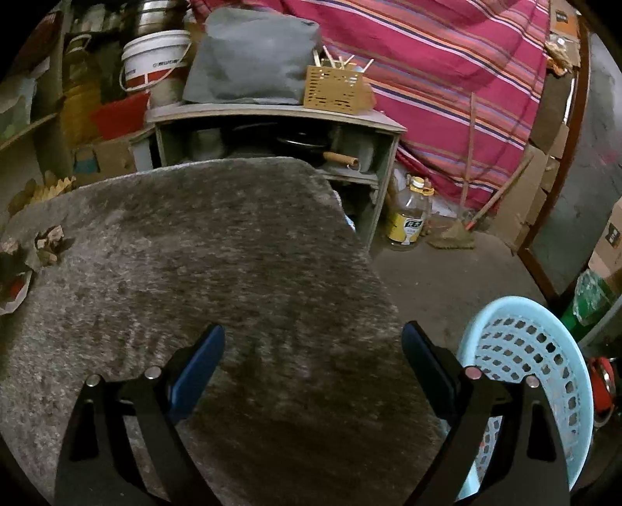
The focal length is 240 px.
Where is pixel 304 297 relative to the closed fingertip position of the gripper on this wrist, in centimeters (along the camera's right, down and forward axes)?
(-0.7, -0.5, 4.9)

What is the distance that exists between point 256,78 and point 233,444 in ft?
2.62

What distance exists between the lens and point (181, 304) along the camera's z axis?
162 millimetres

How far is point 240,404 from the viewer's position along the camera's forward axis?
0.12m

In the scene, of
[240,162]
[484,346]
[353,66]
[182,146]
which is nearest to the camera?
[484,346]

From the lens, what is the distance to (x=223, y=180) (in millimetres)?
306

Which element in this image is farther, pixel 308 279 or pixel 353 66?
pixel 353 66

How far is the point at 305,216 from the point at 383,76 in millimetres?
926

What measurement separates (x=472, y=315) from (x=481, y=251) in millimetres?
538

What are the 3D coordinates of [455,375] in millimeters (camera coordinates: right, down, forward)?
(51, 43, 67)

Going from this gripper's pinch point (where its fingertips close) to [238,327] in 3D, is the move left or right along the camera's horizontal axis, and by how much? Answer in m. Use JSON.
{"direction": "left", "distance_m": 0.052}

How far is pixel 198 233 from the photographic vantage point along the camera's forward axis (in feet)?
0.73

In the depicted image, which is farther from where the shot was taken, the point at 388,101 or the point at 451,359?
the point at 388,101

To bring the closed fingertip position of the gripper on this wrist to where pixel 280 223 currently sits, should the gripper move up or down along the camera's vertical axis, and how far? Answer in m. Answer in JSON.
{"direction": "up", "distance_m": 0.070}

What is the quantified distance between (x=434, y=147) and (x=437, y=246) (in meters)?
0.50

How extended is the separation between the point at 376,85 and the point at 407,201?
0.52m

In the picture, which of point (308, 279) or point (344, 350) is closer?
point (344, 350)

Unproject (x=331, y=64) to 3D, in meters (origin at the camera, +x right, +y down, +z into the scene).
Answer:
(0.054, -0.520, 0.499)

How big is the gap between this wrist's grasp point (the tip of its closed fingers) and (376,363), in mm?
53

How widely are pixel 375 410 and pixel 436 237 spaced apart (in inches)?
46.97

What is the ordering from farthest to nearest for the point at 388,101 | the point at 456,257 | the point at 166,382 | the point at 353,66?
the point at 456,257, the point at 388,101, the point at 353,66, the point at 166,382

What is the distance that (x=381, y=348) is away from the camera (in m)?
0.15

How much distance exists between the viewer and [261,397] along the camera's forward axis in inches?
4.78

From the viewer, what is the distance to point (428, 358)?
0.08 m

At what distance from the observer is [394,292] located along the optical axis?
2.880 ft

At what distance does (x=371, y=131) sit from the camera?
2.126 ft

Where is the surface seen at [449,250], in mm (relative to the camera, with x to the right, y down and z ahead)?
(713, -28, 1102)
